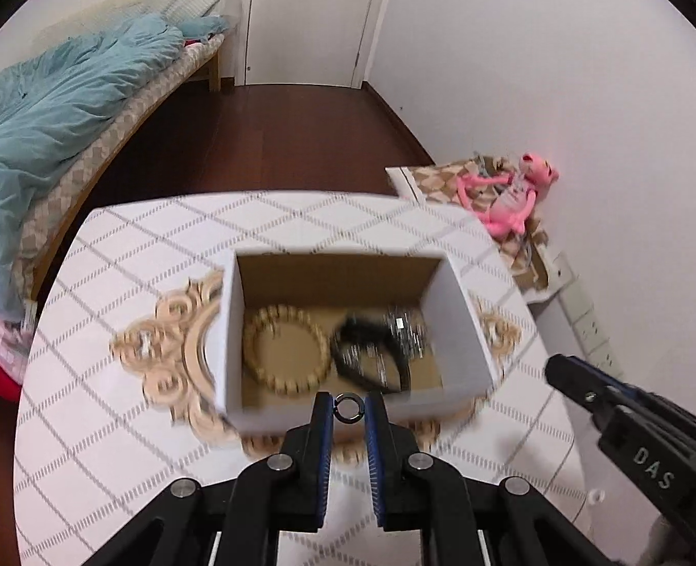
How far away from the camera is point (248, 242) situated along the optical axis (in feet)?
1.07

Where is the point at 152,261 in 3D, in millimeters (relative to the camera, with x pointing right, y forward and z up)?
(-209, 291, 28)

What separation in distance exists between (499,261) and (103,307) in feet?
1.54

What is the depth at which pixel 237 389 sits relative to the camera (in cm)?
19.9

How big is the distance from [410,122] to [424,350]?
1555 millimetres

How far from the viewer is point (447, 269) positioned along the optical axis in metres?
0.26

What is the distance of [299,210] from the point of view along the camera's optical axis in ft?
1.23

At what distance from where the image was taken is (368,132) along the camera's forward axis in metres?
1.59

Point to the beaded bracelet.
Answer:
[286,350]

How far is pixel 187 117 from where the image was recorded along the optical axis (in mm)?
1477

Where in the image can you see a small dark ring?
[348,407]

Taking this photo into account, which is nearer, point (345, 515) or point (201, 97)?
point (345, 515)

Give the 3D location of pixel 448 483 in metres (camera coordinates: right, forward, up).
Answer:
(0.023, 0.059, -0.045)

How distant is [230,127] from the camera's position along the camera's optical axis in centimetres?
142.2

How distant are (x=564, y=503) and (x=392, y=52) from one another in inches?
85.22

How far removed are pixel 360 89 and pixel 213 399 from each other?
8.243 ft

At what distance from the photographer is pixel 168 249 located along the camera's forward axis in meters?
0.30

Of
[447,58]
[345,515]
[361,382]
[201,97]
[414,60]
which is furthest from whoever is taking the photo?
[201,97]

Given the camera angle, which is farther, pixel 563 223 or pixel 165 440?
pixel 563 223

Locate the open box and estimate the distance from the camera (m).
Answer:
(468, 324), 0.229 m
